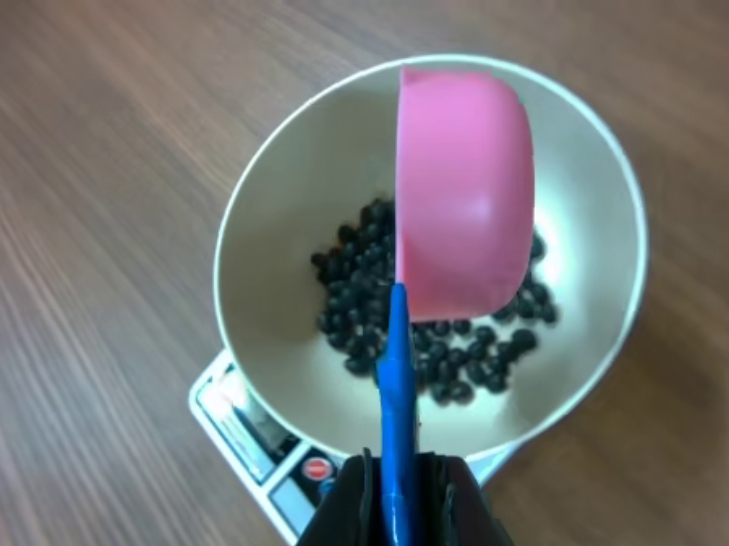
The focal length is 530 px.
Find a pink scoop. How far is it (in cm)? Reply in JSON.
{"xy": [464, 123], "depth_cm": 12.7}
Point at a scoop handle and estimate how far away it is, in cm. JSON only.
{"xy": [394, 373], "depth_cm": 8.8}
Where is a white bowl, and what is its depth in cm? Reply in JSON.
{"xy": [319, 170], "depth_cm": 25.4}
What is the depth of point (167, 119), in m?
0.391
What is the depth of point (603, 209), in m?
0.208
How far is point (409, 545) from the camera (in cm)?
7.3
